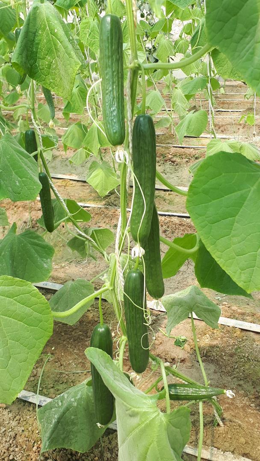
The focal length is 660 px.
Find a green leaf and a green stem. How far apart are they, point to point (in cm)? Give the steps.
Green leaf: pixel (63, 419), depth ≈ 101.1 cm
Green stem: pixel (180, 62), depth ≈ 75.1 cm
Difference across the image ≈ 50.8 cm
Depth difference = 101.1 - 75.1 = 26.0 cm
Total distance = √(difference across the image² + depth difference²) = √(50.8² + 26.0²) = 57.1 cm
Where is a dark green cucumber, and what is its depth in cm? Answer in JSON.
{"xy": [143, 177], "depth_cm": 75.5}
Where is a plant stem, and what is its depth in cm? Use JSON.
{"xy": [197, 351], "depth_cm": 102.1}
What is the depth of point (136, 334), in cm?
81.5
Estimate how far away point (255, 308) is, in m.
1.394
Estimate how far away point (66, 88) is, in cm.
84.5
